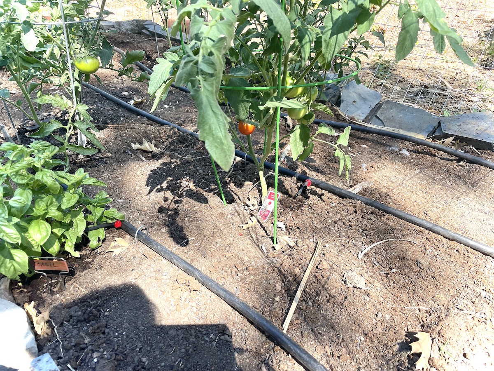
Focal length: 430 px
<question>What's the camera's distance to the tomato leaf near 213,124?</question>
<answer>About 48.7 centimetres</answer>
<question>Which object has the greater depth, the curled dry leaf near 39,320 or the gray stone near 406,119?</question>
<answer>The gray stone</answer>
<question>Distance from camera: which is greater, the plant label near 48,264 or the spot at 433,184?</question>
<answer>The spot at 433,184</answer>
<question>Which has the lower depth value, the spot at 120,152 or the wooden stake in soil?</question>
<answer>The wooden stake in soil</answer>
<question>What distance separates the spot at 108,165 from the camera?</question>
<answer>About 105.0 centimetres</answer>
